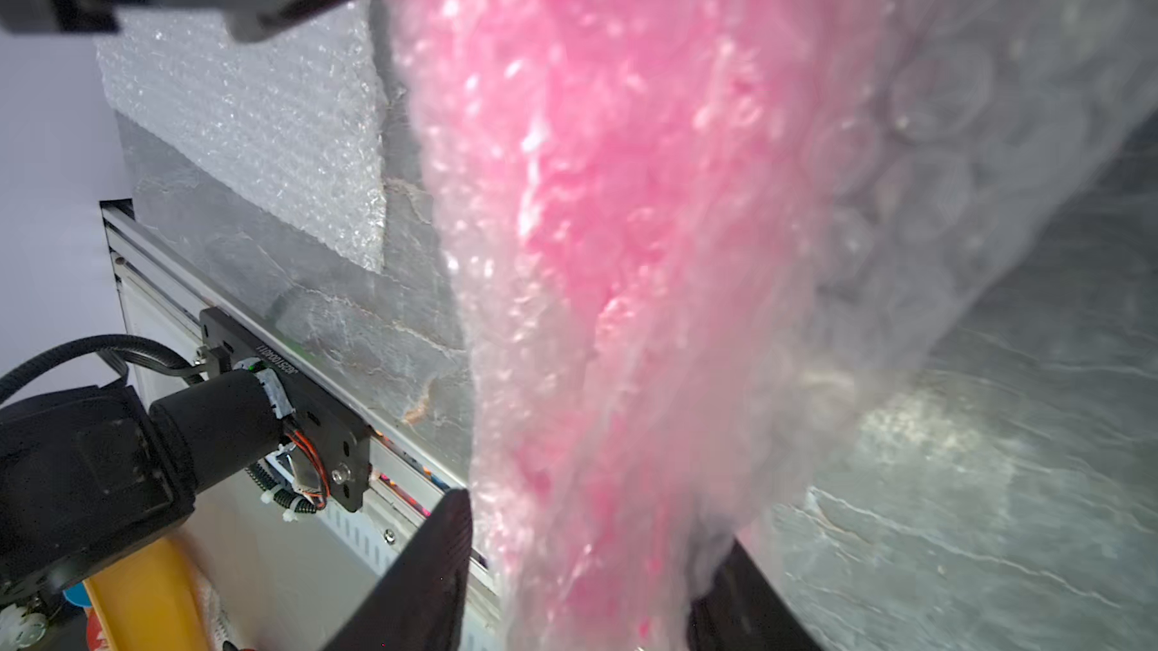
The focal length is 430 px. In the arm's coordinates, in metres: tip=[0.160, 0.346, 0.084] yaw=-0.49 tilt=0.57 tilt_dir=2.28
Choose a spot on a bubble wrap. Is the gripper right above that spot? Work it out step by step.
Bubble wrap: at (271, 111)
Where the gripper would land: (674, 375)
Gap right in the image ≈ -0.226 m
Gap up in the image ≈ 0.088 m
Image right, in the arm's axes = (cos(yaw), sin(yaw)) = (cos(-0.49), sin(-0.49)) = (0.882, -0.471)
Image up, in the arm's axes = (-sin(yaw), cos(yaw)) = (0.471, 0.882)
Move = gap right × image right + gap up × image up = -0.226 × (0.882, -0.471) + 0.088 × (0.471, 0.882) = (-0.158, 0.184) m
New position = tip + move = (0.160, 0.346) + (-0.158, 0.184) = (0.002, 0.530) m
Distance to move = √((-0.158)² + 0.184²) = 0.243 m
Lined up (within 0.02 m)? 0.243 ≥ 0.02, so no
